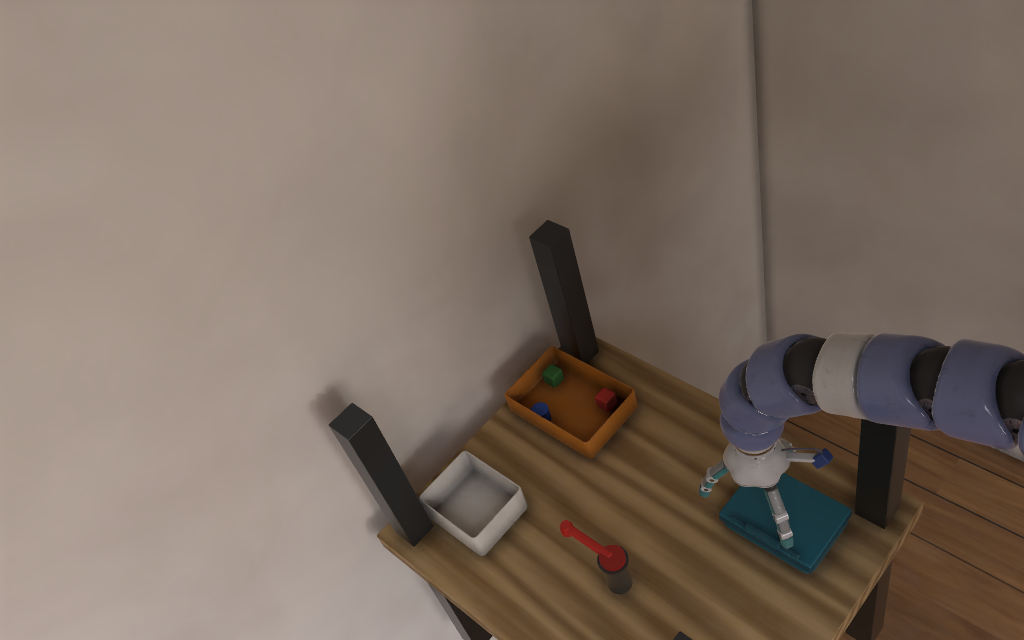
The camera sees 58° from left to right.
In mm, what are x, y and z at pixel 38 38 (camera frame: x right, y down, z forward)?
(-488, -290, 952)

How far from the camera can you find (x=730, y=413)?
3.850 ft

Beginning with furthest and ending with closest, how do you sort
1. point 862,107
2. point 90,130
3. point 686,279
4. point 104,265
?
1. point 686,279
2. point 862,107
3. point 104,265
4. point 90,130

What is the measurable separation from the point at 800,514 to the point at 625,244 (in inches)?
28.42

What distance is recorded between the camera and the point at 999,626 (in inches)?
80.95

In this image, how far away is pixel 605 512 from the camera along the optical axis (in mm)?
1536

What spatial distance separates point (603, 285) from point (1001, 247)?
0.827 metres

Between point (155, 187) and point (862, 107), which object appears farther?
point (862, 107)

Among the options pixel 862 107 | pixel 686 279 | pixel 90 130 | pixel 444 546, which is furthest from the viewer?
pixel 686 279

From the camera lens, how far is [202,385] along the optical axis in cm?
127.5

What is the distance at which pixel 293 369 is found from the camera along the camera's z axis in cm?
138.7

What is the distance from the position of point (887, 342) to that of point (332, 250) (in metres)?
0.769

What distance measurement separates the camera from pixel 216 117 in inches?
44.62

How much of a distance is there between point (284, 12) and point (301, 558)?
2.933 feet

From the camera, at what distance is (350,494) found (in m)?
1.595

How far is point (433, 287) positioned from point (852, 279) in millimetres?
1223

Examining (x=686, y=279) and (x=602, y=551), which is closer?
(x=602, y=551)

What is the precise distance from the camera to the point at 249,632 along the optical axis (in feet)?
5.059

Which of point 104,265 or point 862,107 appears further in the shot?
point 862,107

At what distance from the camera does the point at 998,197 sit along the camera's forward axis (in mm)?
1839

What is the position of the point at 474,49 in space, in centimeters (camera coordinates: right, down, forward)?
(-5.7, -41.1, 140.5)

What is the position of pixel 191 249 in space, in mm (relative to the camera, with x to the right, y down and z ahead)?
(-409, -90, 1179)

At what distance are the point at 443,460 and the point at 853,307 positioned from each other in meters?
1.201
